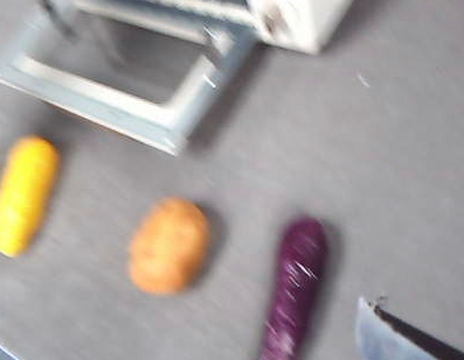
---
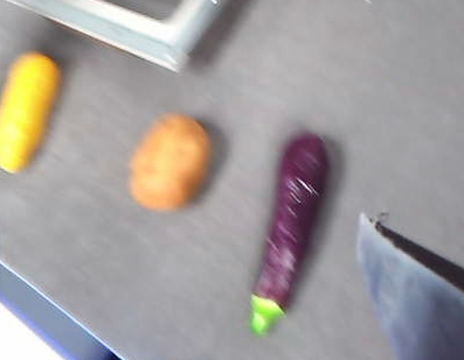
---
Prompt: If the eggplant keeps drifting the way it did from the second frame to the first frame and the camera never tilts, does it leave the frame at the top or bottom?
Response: bottom

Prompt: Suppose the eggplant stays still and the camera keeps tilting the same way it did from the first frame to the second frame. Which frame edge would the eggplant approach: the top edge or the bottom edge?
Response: the top edge

